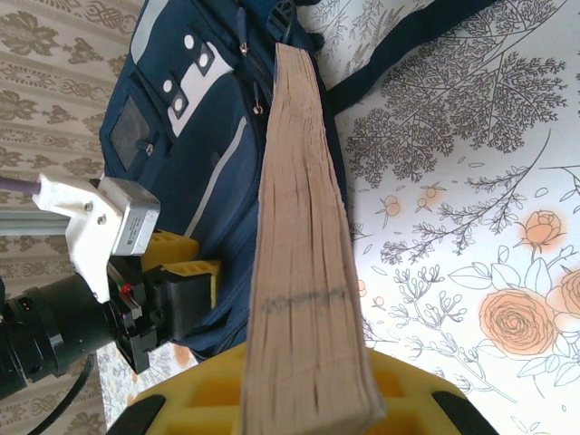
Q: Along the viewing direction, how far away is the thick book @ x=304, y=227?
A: 2.9 in.
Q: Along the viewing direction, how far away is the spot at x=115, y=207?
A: 8.7 in.
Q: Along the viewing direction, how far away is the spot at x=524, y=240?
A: 7.9 in.
